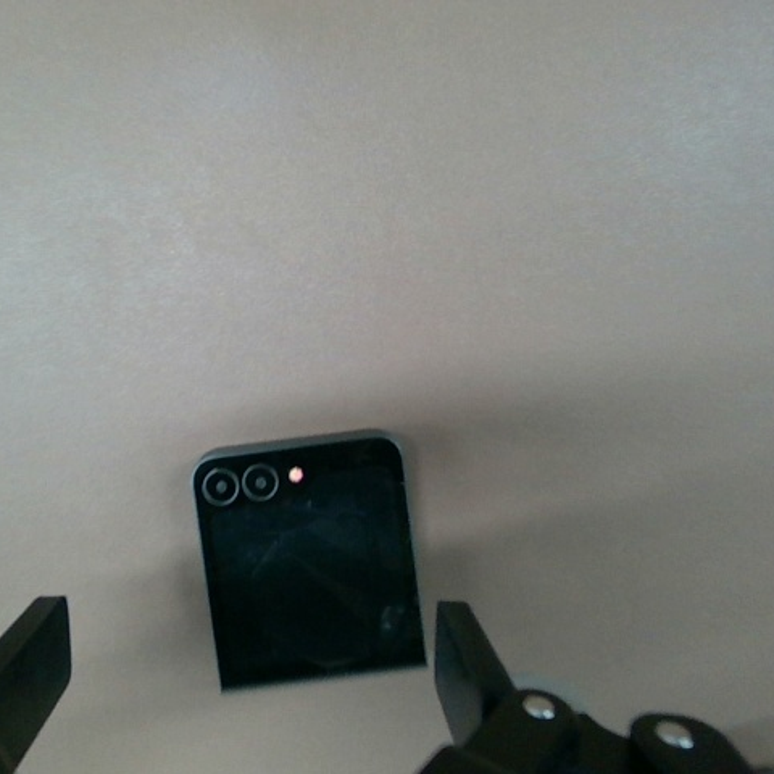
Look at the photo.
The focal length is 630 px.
Input: Need the vertical delta between the gripper's pointing axis and the phone in end-effector coordinates.
Output: 1.1 centimetres up.
Input: what depth is the phone at
Output: Approx. 21.3 centimetres.
Input: Is the phone found on the right side of the jaws from the camera's view? True or false?
Output: True.
